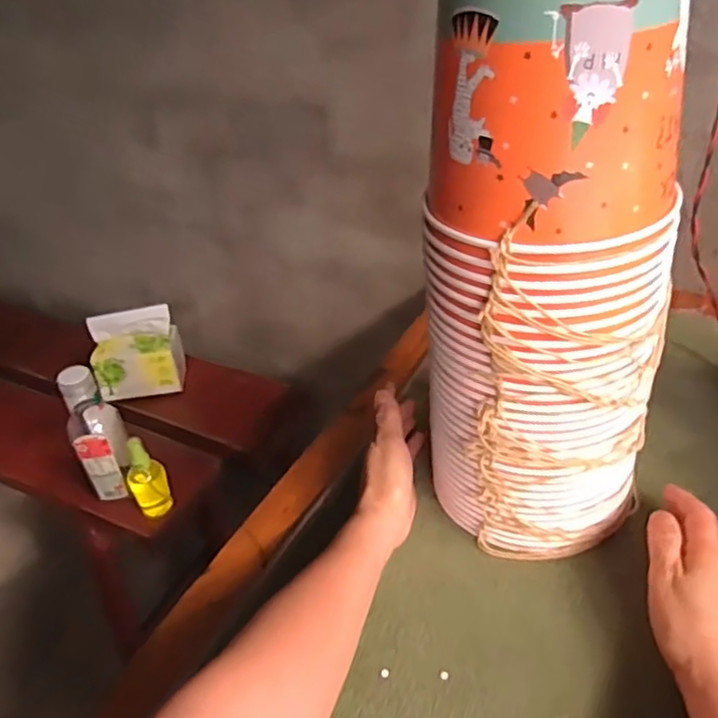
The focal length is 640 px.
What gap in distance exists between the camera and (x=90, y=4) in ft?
3.001

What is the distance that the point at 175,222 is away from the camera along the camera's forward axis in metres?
1.236

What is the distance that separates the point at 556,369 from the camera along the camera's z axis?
40.5 centimetres

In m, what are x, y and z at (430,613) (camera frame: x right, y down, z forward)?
(0.053, 0.188, 0.474)

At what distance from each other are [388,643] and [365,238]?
0.726 metres

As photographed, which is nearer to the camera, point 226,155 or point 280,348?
point 226,155

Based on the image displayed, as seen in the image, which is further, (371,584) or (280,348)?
(280,348)

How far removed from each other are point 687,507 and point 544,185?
26.9 centimetres

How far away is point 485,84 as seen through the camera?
33.8 cm

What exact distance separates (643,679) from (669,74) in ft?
1.191

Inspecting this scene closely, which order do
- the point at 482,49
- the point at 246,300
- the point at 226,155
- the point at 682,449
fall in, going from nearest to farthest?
the point at 482,49
the point at 682,449
the point at 226,155
the point at 246,300

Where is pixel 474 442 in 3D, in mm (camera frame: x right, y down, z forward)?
(83, 60, 459)

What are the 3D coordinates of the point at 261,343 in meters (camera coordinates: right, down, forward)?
(-0.199, -0.032, 1.308)

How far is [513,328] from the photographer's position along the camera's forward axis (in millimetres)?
396

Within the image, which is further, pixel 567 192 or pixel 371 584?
pixel 371 584

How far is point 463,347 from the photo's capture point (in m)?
0.428

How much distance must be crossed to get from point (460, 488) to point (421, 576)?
7.4 cm

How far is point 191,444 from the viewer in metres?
0.951

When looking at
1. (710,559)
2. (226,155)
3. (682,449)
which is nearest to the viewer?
(710,559)

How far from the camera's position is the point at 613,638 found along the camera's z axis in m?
0.438

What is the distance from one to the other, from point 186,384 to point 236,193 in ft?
1.119

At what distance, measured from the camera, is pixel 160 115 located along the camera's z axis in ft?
3.444

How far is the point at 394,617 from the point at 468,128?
0.341 metres
